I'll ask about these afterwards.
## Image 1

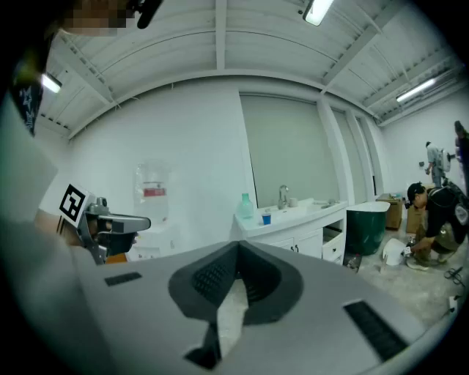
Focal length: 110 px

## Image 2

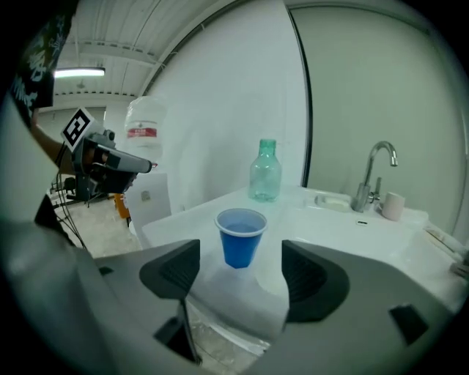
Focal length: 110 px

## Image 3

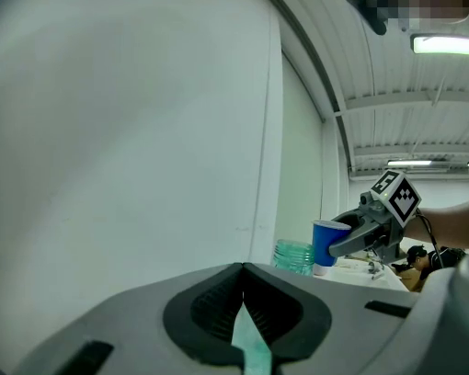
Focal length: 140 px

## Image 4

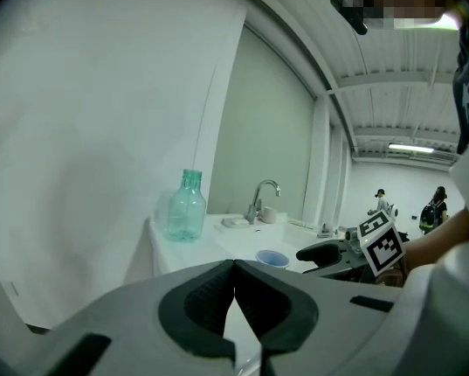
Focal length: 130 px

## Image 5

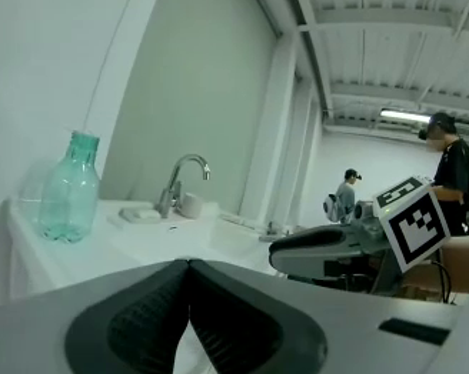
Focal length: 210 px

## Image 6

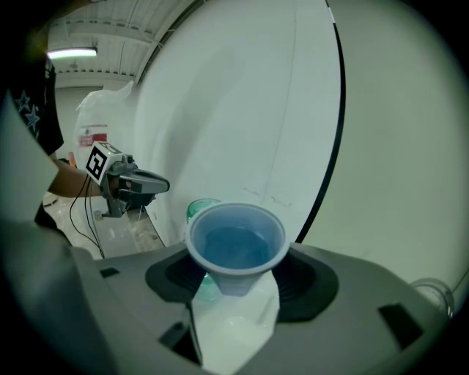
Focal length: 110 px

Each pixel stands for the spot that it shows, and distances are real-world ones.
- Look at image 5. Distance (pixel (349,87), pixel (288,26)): 1.99 meters.
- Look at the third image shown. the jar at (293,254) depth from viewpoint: 0.17 meters.
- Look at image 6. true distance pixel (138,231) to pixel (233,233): 1.62 meters.
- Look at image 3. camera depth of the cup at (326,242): 0.19 meters.
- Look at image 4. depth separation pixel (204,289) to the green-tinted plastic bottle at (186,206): 0.35 meters.
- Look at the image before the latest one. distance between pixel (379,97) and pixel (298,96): 1.51 meters.
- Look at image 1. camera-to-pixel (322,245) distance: 0.73 meters.
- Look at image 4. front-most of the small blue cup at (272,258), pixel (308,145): The small blue cup at (272,258).
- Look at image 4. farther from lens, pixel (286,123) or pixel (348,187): Pixel (348,187).
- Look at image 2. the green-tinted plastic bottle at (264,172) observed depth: 0.41 meters.
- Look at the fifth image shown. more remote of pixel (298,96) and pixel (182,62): Pixel (298,96).
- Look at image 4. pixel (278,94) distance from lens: 1.15 meters.
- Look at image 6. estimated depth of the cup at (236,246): 0.11 meters.
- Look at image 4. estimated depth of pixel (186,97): 0.50 meters.
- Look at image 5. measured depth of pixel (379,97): 3.19 meters.
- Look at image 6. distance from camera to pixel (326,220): 0.24 meters.
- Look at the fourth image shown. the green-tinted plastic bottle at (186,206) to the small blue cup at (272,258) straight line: 0.30 meters.
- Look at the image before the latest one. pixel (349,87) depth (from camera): 3.34 meters.
